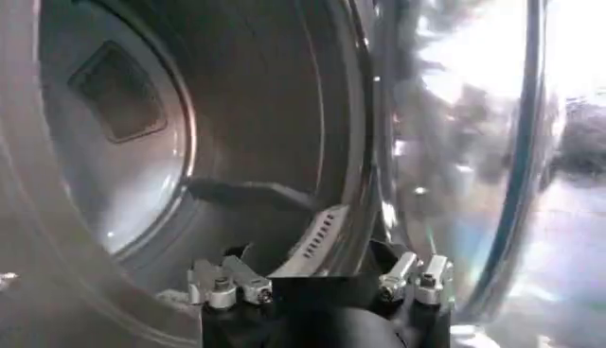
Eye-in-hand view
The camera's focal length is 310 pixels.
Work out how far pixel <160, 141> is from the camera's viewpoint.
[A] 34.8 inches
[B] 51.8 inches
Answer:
A
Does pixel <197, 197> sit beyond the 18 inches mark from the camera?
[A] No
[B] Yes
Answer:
B
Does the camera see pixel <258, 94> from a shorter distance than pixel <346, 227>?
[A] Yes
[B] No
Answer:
B
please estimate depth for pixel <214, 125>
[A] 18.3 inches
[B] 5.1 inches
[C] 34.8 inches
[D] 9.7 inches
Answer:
C
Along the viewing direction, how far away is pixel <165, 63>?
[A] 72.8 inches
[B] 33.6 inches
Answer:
B
